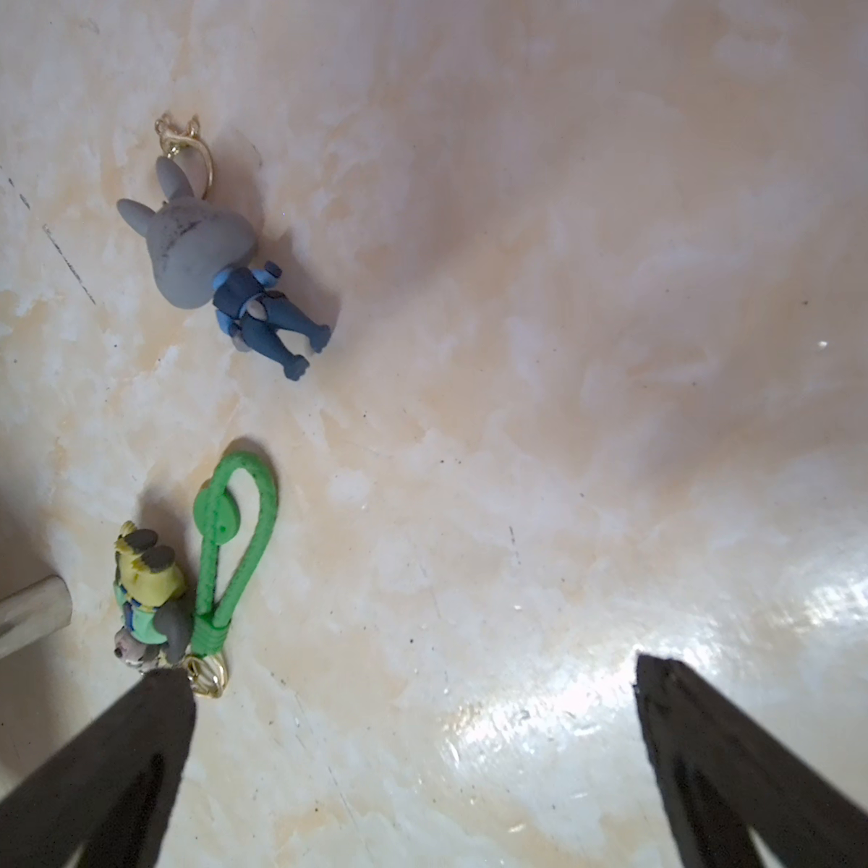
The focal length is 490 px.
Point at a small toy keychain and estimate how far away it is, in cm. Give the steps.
Location: (201, 239)
Edge pixels: (161, 291), (255, 231)
Span in pixels = √((255 - 161)² + (291 - 231)²) = 112 px
Real span ≈ 3.5 cm
Depth = focal length · real span / span in pixels = 490 · 3.5 / 112 = 15.3 cm
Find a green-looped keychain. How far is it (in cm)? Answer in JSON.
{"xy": [215, 511], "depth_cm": 19.6}
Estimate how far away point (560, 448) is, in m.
0.140
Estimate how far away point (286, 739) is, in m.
0.209
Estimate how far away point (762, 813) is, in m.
0.064
